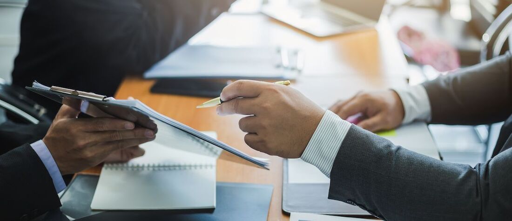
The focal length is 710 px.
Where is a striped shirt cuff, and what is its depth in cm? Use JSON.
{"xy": [326, 142], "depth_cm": 84.4}
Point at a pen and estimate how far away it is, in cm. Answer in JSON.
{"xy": [219, 101], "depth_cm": 87.4}
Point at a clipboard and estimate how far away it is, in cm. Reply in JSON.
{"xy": [146, 116], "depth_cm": 82.7}
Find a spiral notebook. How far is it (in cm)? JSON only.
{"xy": [158, 181], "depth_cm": 95.8}
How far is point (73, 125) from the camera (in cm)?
90.5
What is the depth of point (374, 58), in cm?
130.6
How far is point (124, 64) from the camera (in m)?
1.265
